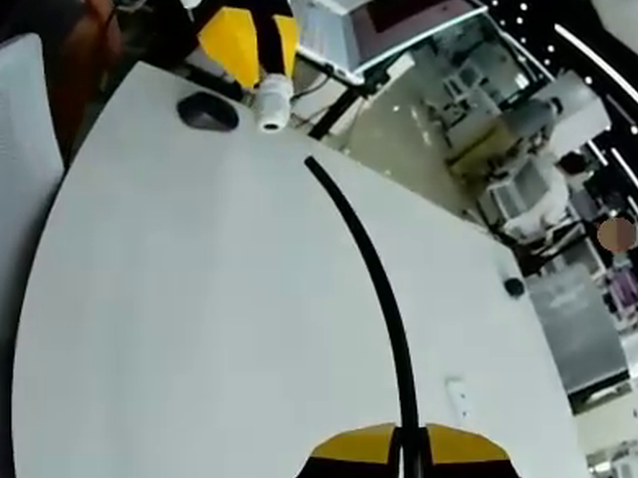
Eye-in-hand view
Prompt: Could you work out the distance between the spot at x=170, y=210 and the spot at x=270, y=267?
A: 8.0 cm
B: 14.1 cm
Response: B

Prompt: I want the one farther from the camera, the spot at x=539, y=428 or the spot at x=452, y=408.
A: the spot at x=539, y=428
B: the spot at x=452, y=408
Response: A

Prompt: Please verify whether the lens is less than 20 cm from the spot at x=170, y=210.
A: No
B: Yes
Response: A

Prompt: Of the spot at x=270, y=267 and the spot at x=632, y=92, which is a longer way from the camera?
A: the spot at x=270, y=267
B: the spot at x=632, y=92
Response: B

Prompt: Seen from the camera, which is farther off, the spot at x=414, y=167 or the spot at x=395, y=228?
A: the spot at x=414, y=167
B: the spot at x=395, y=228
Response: A

